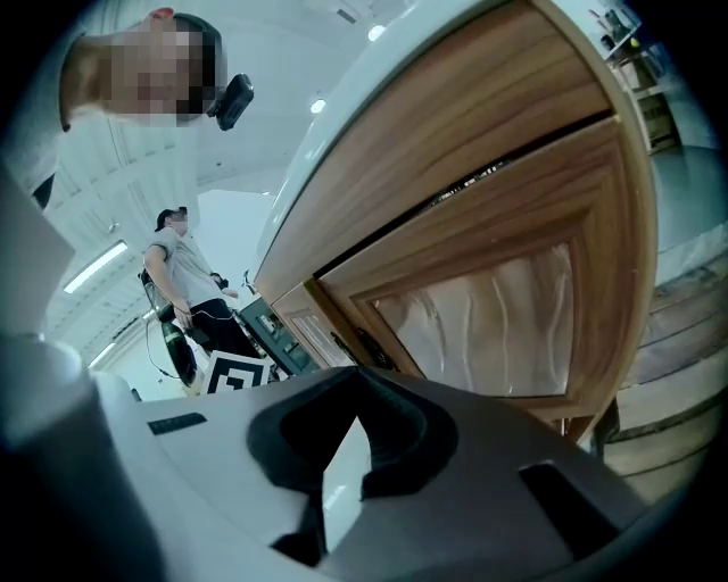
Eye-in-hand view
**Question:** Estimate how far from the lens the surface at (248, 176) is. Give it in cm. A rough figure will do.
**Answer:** 519 centimetres

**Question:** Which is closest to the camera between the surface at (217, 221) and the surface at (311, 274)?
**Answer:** the surface at (311, 274)

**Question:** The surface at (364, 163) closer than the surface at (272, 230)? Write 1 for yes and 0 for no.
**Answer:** 1

